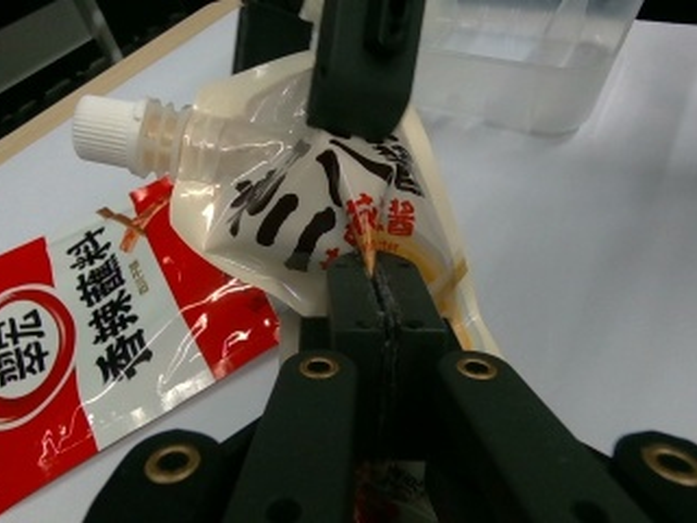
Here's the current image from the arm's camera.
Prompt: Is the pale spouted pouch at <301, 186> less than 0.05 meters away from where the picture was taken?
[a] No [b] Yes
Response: [a] No

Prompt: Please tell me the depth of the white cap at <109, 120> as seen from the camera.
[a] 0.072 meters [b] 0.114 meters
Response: [b] 0.114 meters

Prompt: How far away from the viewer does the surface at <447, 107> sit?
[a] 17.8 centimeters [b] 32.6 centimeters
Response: [b] 32.6 centimeters

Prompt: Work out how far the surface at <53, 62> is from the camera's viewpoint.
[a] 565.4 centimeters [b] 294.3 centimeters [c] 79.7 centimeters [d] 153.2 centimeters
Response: [d] 153.2 centimeters

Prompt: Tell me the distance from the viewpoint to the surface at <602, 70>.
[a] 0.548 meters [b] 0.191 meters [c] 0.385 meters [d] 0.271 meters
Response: [d] 0.271 meters

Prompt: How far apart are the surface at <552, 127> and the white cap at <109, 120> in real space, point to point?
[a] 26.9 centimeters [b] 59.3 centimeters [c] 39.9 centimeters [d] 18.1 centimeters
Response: [a] 26.9 centimeters

